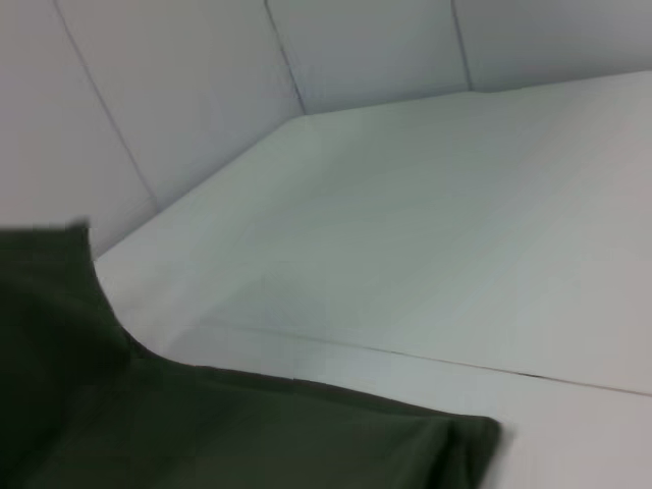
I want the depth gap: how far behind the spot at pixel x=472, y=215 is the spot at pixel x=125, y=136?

That's about 0.344 m.

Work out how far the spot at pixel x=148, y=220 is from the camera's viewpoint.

Looks like 1.042 m.

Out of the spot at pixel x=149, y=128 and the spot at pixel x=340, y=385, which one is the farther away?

The spot at pixel x=149, y=128 is the farther one.

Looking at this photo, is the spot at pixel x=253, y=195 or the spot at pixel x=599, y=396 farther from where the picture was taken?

That would be the spot at pixel x=253, y=195.

